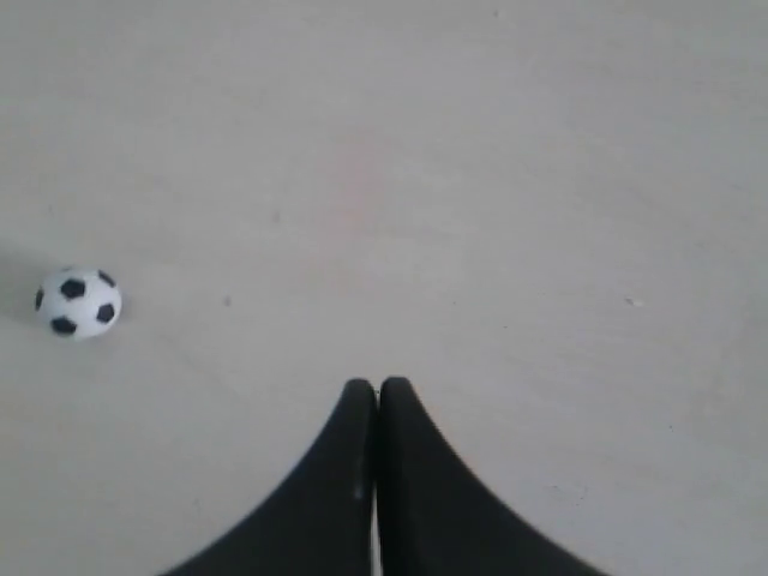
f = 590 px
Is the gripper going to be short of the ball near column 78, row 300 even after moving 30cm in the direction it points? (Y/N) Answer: N
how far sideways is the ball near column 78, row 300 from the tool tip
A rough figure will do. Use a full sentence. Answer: The left/right displacement of the ball near column 78, row 300 relative to the tool tip is 13cm to the left.
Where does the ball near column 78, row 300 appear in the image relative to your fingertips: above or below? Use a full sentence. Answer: The ball near column 78, row 300 appears above the fingertips in the image.
